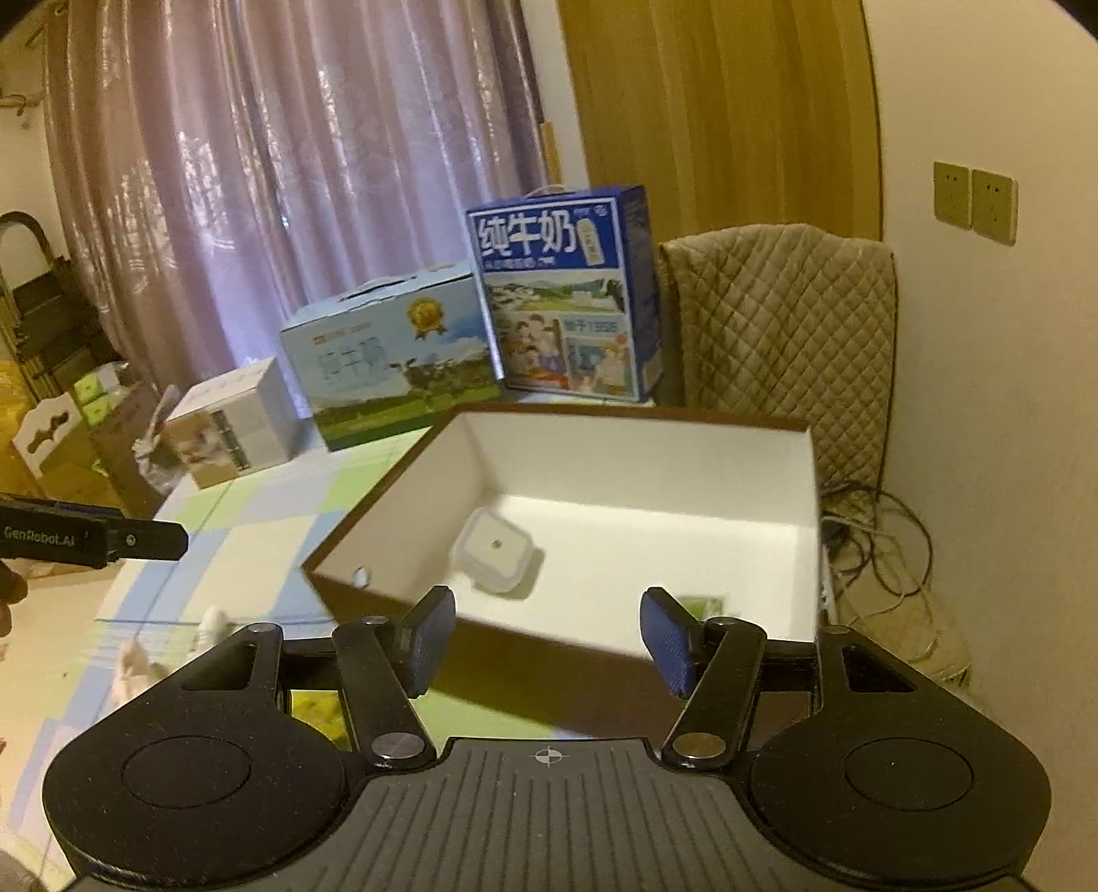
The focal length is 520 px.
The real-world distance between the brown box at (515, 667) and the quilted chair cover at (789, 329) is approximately 673 millimeters.
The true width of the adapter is 66 millimeters.
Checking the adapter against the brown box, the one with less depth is the brown box.
